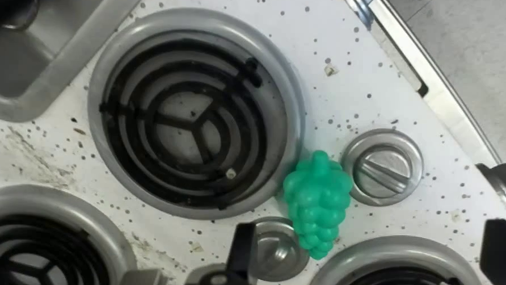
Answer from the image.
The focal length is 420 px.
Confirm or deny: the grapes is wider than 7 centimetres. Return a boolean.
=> False
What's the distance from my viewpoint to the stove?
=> 26.2 centimetres
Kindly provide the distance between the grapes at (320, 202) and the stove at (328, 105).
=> 6.2 centimetres
